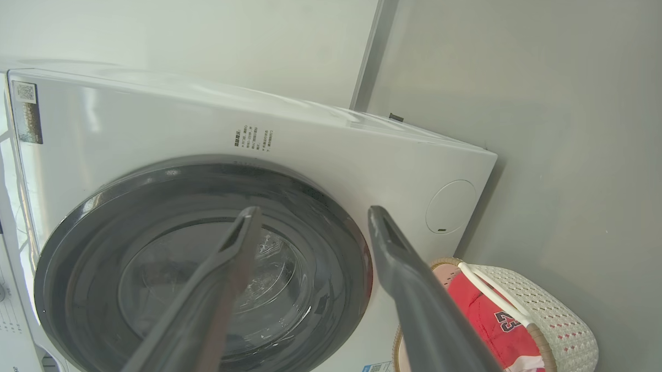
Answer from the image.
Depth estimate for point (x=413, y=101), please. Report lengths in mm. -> 807
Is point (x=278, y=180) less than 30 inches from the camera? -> Yep
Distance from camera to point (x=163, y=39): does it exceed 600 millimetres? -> Yep
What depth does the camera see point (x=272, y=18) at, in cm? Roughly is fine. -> 80
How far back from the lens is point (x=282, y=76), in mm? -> 864
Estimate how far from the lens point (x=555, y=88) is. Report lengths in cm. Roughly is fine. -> 43
